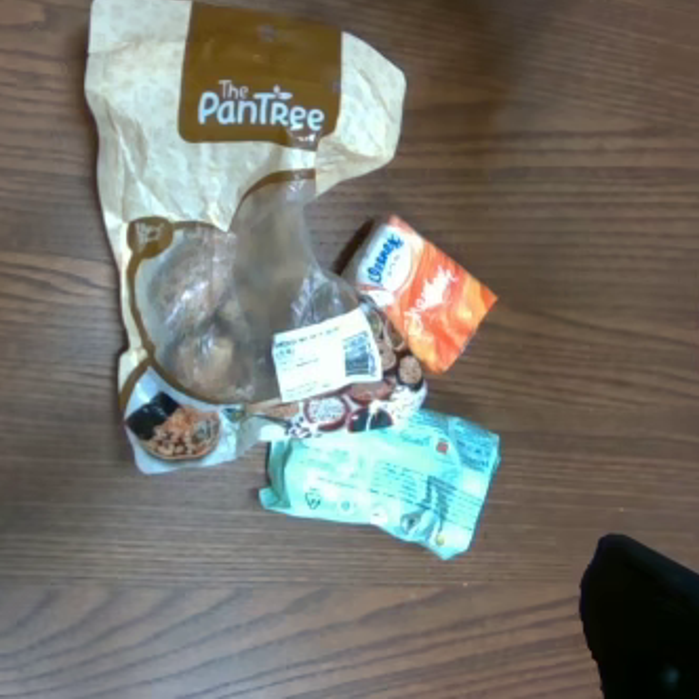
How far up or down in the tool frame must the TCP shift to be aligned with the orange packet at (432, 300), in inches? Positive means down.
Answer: 2.8
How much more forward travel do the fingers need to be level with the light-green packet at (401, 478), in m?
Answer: 0.204
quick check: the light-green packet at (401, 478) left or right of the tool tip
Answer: right
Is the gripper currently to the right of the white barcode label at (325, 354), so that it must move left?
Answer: nope
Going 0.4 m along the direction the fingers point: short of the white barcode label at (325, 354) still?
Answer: nope
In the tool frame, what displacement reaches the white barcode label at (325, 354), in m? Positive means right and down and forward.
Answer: 0.032, 0.076, 0.200
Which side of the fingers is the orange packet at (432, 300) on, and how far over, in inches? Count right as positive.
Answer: 3.6
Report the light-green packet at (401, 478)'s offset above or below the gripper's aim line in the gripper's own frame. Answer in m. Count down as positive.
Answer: 0.150
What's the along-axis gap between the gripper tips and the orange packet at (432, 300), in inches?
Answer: 9.8
